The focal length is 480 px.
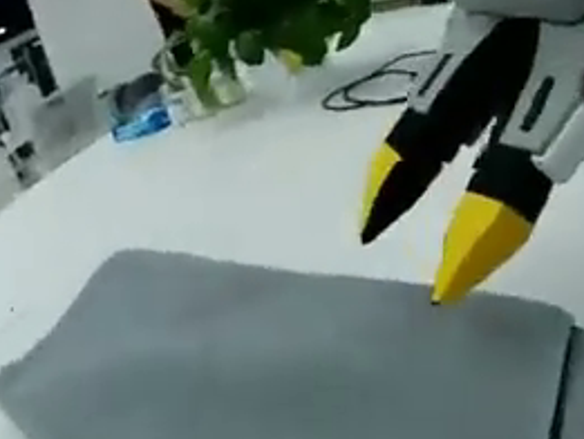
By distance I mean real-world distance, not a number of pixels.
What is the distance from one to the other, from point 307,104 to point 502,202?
0.58m

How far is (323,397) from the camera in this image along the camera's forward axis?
0.730 ft

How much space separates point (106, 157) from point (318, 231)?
26.76 inches

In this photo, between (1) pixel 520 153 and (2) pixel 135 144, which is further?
(2) pixel 135 144

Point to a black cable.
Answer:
[385, 81]

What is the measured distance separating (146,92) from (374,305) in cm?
79.0

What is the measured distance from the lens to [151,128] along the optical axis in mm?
929

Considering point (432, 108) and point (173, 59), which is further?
point (173, 59)

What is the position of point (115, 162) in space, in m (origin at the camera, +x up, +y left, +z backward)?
(0.114, 0.326, -0.831)

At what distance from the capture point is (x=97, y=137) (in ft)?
9.10

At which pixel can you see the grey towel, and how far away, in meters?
[296,406], 0.223 meters

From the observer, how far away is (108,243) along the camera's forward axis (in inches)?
19.77

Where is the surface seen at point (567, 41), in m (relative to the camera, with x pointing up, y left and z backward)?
(0.076, -0.102, -0.155)

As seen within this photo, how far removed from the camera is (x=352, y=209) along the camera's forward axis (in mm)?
381

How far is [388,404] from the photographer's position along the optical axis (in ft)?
0.67

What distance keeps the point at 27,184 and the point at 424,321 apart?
2.83 m

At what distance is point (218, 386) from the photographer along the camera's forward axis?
0.25 m

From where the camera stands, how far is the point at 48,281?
0.48 metres
